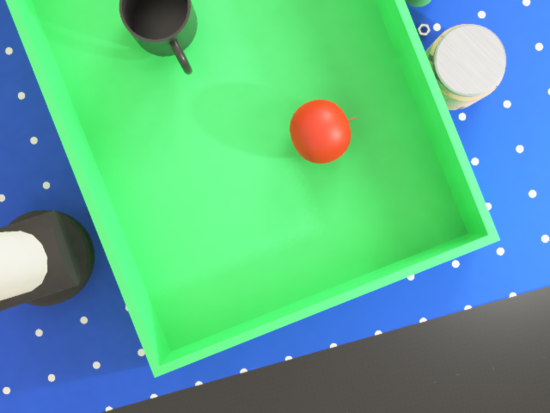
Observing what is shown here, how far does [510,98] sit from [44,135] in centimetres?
55.9

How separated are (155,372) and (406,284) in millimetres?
322

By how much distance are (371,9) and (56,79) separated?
1.246ft

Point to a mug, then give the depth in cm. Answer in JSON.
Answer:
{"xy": [161, 26], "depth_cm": 122.4}

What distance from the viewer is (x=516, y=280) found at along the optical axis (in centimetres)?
122.8

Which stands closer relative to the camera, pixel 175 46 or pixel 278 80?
pixel 175 46

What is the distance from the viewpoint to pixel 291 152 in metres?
1.226

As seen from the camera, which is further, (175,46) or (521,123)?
(521,123)

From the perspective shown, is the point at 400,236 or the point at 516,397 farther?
the point at 516,397

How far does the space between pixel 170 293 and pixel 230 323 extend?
0.080m

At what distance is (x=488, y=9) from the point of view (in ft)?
4.039

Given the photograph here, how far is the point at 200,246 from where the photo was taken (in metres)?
1.225

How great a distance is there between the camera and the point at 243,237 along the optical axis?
4.019ft

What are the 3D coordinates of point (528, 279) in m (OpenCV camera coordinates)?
(0.303, 0.087, 1.228)

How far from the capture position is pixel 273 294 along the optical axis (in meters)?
1.224

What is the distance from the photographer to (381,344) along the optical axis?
6.266 ft

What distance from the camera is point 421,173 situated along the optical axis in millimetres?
1226

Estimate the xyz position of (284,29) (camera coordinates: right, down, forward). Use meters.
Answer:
(0.011, -0.211, 1.228)
